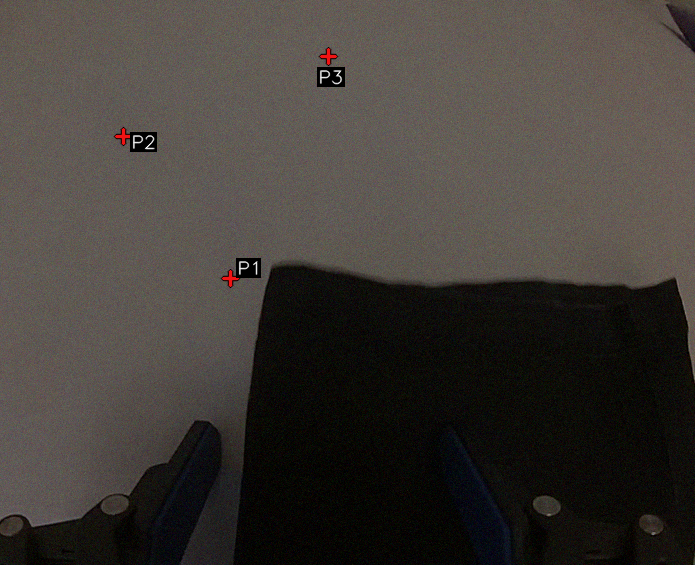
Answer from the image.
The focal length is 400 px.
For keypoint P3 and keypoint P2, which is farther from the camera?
keypoint P3

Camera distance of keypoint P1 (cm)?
13.4 cm

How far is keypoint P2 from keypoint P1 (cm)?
10.8 cm

